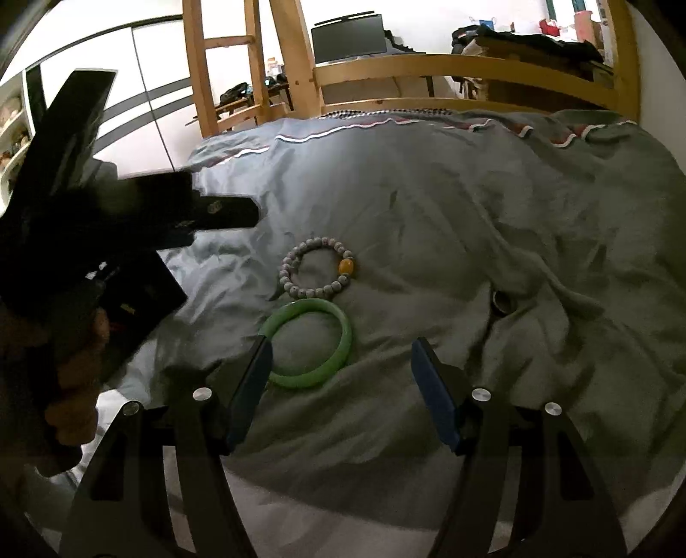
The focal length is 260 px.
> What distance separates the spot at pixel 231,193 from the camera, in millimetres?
That's 348 mm.
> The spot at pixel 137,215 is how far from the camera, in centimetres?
I'd estimate 7.3 cm.
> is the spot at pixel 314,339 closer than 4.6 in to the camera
no
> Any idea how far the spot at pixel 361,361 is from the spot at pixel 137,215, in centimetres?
Around 14.8 cm, point to point.
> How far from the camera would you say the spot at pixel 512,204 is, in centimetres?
About 20.9 cm.
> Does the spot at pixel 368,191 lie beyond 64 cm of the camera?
no
